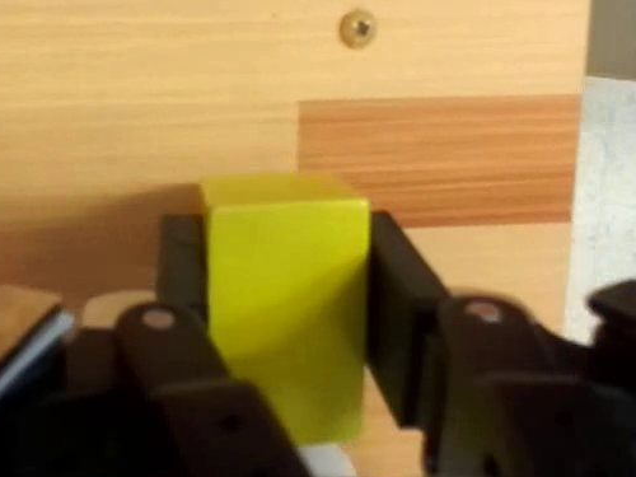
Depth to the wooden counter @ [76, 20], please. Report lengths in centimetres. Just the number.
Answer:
18.0
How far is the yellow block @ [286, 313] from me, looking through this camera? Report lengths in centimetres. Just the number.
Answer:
16.1
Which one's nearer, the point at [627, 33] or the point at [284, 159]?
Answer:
point at [284, 159]
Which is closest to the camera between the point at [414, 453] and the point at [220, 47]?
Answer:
point at [220, 47]
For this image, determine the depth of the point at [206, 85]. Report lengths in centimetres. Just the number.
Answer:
19.1
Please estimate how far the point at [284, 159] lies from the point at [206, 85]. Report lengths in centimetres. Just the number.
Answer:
2.3
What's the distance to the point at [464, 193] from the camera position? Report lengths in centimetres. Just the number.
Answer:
21.4
